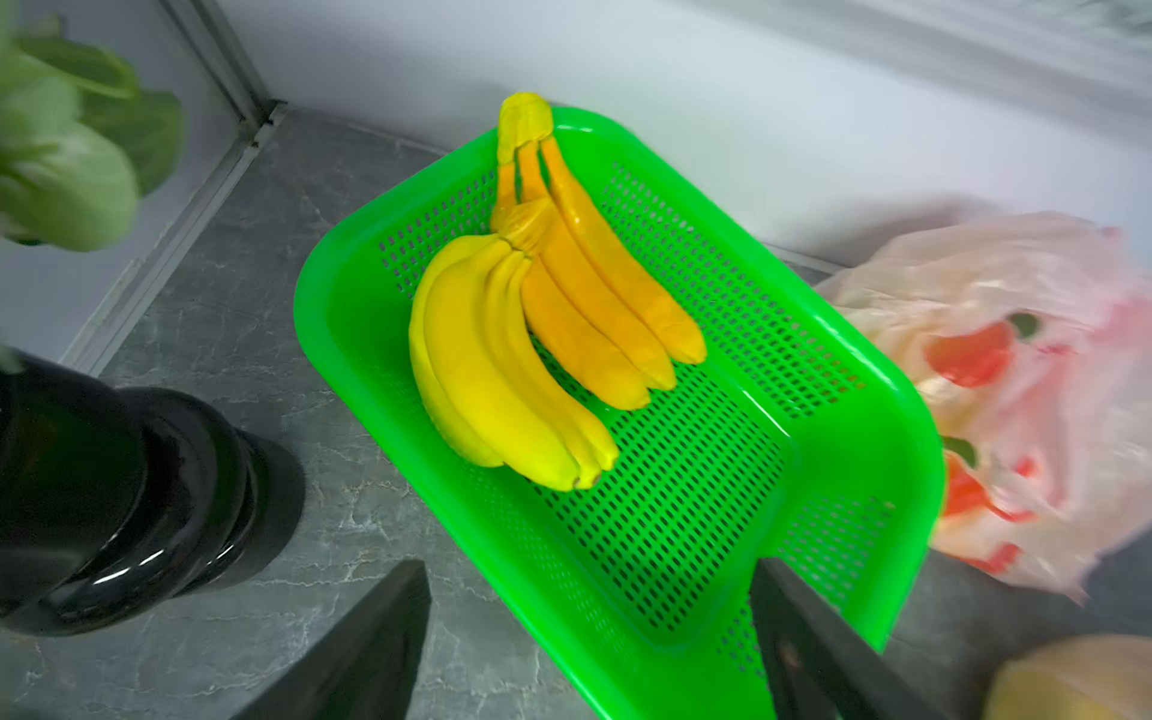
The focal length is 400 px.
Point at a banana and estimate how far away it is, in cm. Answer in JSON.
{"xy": [513, 431], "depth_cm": 21.8}
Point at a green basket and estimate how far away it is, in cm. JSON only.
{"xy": [782, 458], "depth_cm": 33.5}
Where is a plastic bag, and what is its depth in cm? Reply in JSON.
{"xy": [1005, 308], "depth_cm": 25.7}
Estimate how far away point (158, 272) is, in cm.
32.2
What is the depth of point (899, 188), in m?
0.364
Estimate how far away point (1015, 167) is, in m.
0.328
